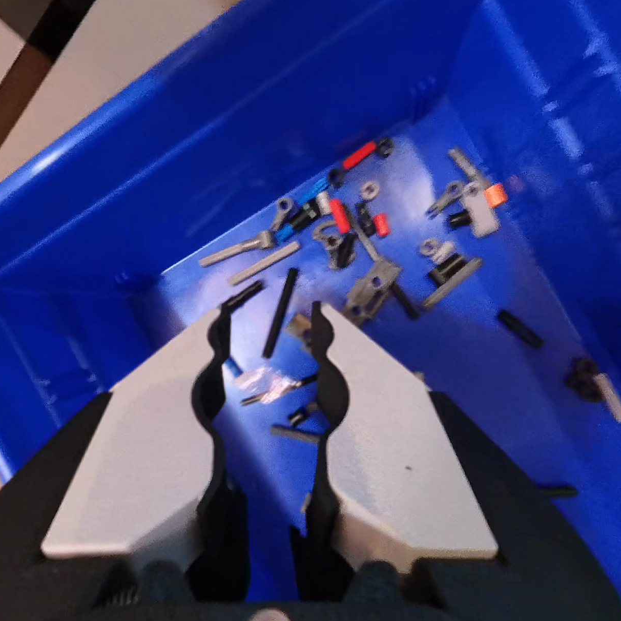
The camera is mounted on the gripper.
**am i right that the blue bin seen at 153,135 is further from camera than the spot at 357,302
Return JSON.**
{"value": false}

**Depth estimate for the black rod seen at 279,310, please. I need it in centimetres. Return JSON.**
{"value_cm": 20.0}

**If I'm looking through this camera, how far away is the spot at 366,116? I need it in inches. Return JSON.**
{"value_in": 7.1}

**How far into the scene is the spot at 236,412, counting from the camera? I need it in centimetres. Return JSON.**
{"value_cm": 20.6}

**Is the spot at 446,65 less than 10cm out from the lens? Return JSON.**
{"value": false}

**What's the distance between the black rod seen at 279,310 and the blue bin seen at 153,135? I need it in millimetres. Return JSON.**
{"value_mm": 98}

